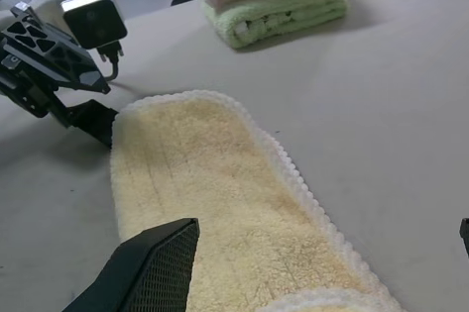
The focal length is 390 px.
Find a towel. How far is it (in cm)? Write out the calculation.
Pixel: (244, 22)
Endpoints: (214, 26), (346, 8)
Size in the image = sqrt((346 - 214)^2 + (26 - 8)^2) = 133 px
Physical size ≈ 15.9 cm
Depth = focal length * physical size / size in the image = 390 * 15.9 / 133 = 46.6 cm
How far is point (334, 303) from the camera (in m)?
0.180
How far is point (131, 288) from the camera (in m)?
0.064
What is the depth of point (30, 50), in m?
0.275
